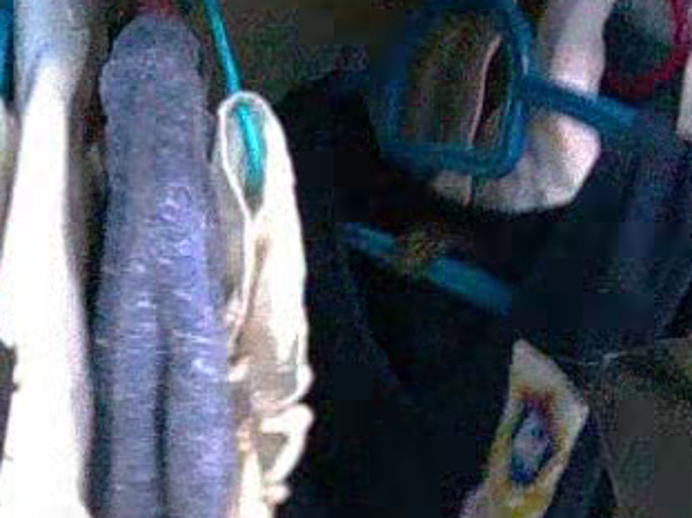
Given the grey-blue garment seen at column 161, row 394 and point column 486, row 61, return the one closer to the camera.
the grey-blue garment seen at column 161, row 394
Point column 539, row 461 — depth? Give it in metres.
0.278 m
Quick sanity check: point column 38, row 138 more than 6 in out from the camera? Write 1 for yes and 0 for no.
1
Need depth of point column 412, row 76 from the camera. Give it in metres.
0.372 m
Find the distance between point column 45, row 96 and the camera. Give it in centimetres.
22.7 cm
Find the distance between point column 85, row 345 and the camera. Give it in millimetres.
186 mm
